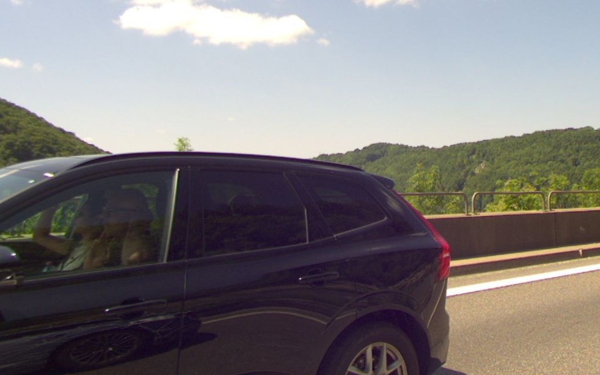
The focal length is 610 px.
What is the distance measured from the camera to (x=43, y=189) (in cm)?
300

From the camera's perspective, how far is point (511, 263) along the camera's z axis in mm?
10141

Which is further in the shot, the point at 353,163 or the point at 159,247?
the point at 353,163

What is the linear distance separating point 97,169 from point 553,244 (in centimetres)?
1084

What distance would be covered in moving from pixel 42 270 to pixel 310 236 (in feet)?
5.55

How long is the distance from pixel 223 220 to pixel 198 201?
0.31 metres

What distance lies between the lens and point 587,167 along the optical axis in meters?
32.7

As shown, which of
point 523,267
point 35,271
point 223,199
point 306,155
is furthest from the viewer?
point 523,267

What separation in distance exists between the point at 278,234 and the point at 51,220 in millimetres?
1568

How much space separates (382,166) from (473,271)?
6.20 m

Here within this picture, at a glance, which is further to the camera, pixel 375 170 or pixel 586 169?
pixel 586 169

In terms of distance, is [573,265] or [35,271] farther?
[573,265]

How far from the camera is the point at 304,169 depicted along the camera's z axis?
3450 millimetres

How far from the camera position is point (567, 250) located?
11.2m

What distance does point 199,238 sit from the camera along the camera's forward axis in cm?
311

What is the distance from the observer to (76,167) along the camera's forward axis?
129 inches

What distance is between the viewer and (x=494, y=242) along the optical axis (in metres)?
10.9

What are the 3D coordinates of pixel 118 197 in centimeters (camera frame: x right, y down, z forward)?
(-78, 4, 275)

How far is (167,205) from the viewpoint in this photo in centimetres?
323

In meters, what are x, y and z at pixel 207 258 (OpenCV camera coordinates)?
(-0.66, 0.49, 4.48)

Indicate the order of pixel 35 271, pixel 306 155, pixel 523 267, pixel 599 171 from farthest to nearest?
pixel 599 171 > pixel 523 267 > pixel 35 271 > pixel 306 155

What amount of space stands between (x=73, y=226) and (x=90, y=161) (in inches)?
34.7

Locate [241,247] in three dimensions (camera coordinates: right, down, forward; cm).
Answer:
(-39, 40, 427)
